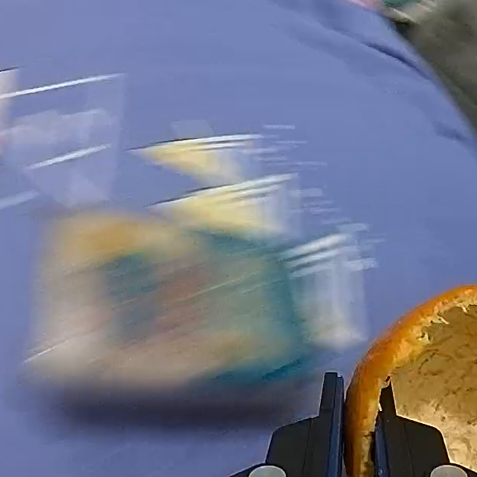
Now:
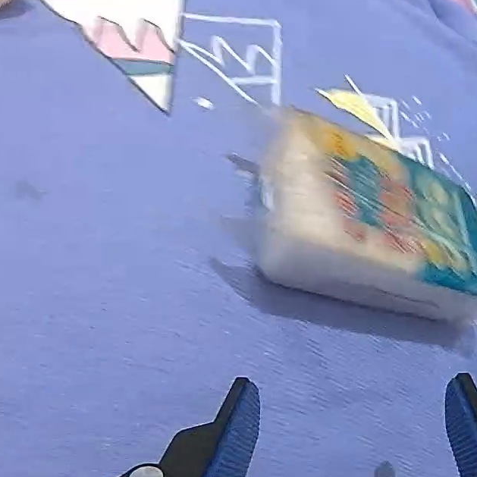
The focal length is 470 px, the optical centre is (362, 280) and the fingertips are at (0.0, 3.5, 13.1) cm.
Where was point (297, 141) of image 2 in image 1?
[74, 248]
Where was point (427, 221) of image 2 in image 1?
[221, 312]
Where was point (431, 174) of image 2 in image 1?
[246, 246]
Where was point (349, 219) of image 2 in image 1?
[118, 335]
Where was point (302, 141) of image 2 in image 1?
[81, 247]
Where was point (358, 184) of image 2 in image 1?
[139, 286]
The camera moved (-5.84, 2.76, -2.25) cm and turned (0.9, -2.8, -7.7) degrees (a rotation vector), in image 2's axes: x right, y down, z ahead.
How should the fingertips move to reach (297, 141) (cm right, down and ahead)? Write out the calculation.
Same point in image 1: (74, 248)
Lens distortion: too large to triangulate
Depth by eye ≈ 16.2 cm
Right of the camera ≈ -2.3 cm
Down from the camera ≈ -5.0 cm
From the fingertips = (right, down, depth) - fingertips = (-2.3, -5.0, 16.2) - (0.0, 3.5, 13.1) = (-2.3, -8.5, 3.1) cm
Is that point where the fingertips would close? no
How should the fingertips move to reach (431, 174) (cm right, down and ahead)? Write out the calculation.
Same point in image 1: (246, 246)
Lens distortion: small
Corrected for the turn = (246, 246) rotated by (-0.9, 2.8, 7.7) degrees = (275, 240)
Parallax in x = 275 - 431 = -156 px
Pixels from centre = 275 - 362 = -87 px
Depth = (focal length × move right - pixels from centre × move ahead) / parallax = (470 × (-5.84) - (-87) × (-2.25)) / (-156) = (-2744.8 - 195.75) / (-156) = -2940.55 / (-156) = 18.8 cm
Right of the camera ≈ 2.9 cm
Down from the camera ≈ -4.3 cm
From the fingertips = (right, down, depth) - fingertips = (2.9, -4.3, 18.8) - (0.0, 3.5, 13.1) = (2.9, -7.8, 5.7) cm
Is that point where the fingertips would close? no
